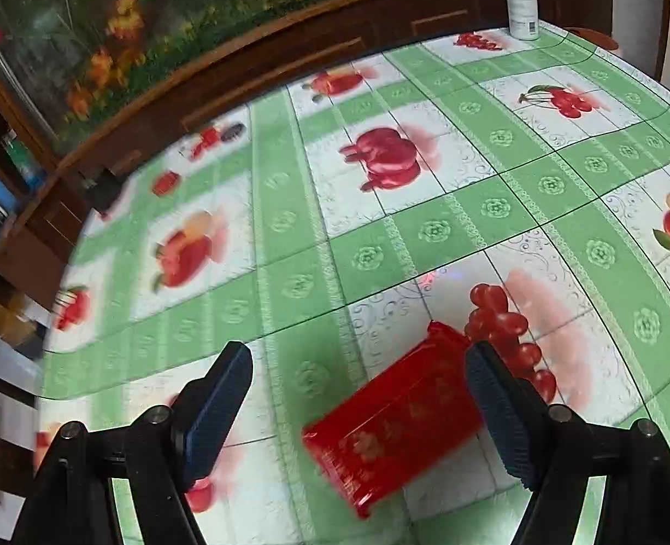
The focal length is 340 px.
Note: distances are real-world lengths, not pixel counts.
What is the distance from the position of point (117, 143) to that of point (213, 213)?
0.999 meters

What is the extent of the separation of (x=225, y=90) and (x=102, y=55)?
0.481m

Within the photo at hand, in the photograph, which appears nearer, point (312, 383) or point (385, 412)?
point (385, 412)

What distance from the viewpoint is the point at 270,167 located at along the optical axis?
12.78 inches

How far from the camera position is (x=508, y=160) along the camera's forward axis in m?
0.234

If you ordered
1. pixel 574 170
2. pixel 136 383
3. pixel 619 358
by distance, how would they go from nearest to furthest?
pixel 619 358 → pixel 574 170 → pixel 136 383

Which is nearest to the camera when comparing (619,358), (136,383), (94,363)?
(619,358)

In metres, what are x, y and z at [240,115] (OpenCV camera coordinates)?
(-0.136, -0.216, 0.421)

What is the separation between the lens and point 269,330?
0.728ft

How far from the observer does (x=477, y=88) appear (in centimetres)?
29.8

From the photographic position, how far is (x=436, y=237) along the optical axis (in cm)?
21.8

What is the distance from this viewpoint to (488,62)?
0.322 m

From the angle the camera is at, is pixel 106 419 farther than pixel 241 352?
Yes

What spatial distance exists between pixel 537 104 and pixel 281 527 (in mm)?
400

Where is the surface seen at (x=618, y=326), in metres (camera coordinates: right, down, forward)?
(0.162, 0.034, 0.142)

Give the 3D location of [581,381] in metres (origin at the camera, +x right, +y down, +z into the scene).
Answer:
(0.130, 0.060, 0.137)

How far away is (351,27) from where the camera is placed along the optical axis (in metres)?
0.870

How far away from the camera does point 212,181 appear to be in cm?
35.1

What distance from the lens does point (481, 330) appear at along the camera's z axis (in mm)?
175

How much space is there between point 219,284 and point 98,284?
204mm

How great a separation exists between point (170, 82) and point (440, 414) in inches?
44.86

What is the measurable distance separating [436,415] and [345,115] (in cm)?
30.7

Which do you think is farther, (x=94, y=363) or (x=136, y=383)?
(x=94, y=363)
